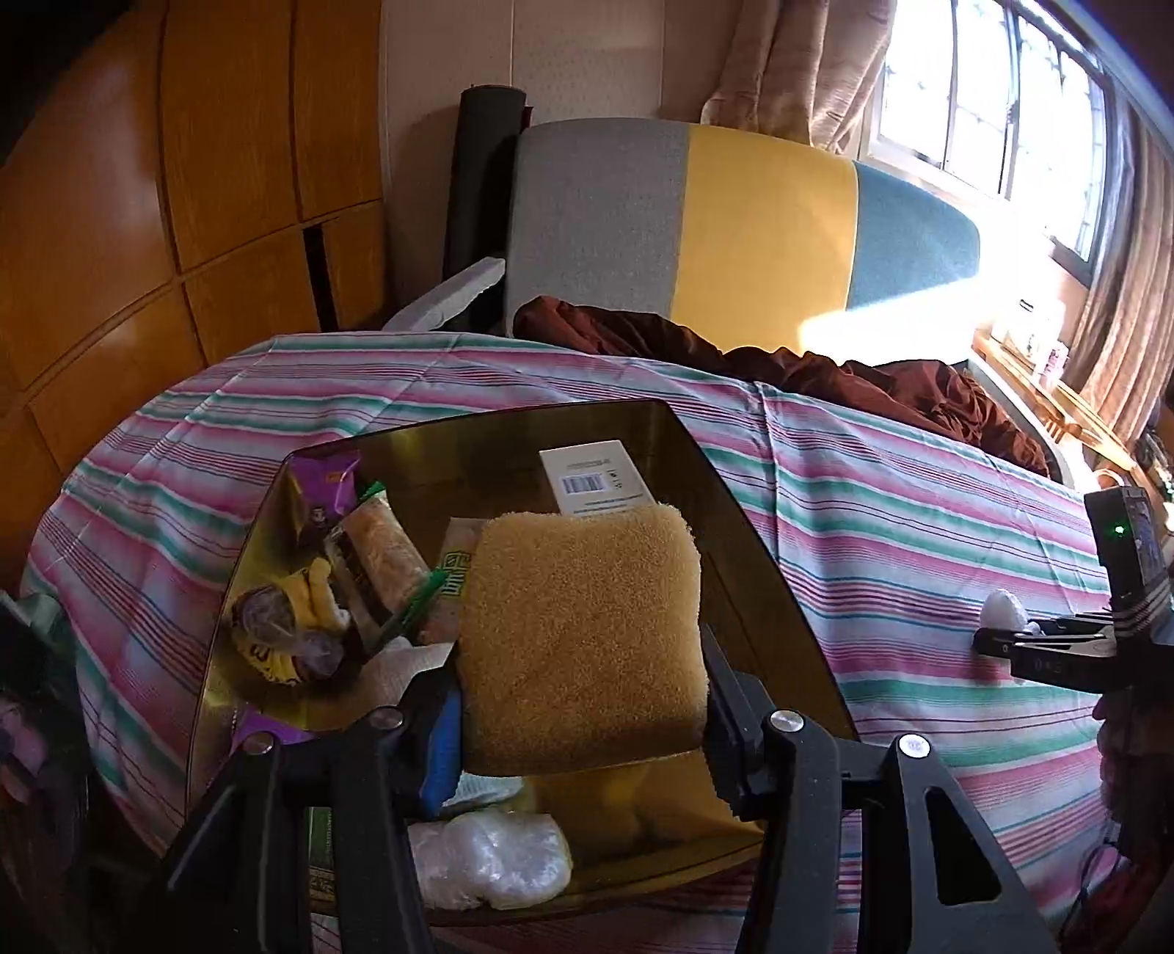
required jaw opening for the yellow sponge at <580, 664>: 5.2 centimeters.
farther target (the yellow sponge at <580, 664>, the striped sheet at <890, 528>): The striped sheet.
